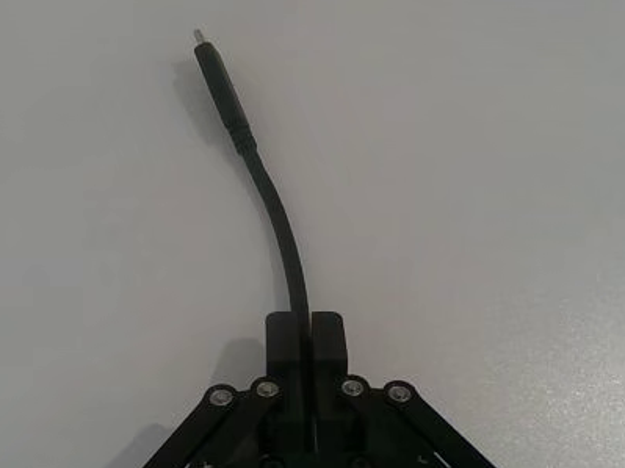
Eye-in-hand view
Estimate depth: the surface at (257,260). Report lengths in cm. The camera is separated from the surface at (257,260) by 19.2 centimeters.
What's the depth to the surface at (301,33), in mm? The estimated depth of the surface at (301,33) from the camera is 224 millimeters.
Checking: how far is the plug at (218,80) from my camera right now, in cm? The plug at (218,80) has a depth from the camera of 19.7 centimeters.
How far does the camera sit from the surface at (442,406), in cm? The estimated depth of the surface at (442,406) from the camera is 17.4 centimeters.
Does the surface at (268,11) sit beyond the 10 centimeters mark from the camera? Yes.
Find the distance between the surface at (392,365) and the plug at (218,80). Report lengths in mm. The distance separating the surface at (392,365) and the plug at (218,80) is roughly 103 millimeters.
